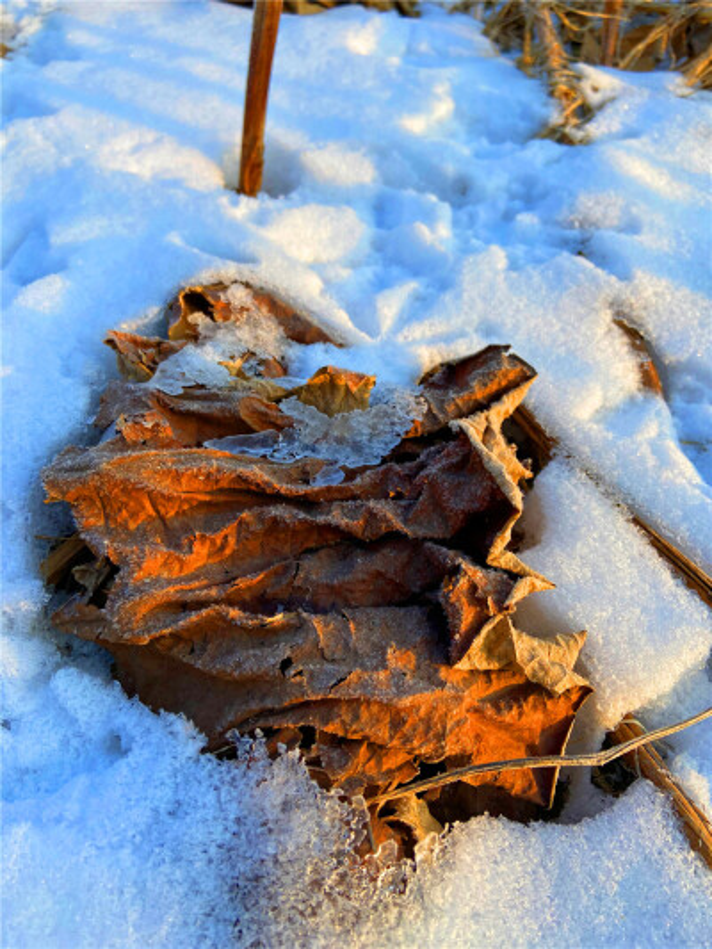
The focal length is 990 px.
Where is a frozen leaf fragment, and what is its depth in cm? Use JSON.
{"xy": [323, 561], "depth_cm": 32.5}
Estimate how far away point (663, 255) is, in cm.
43.8
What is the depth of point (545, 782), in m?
0.31
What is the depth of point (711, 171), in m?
0.48
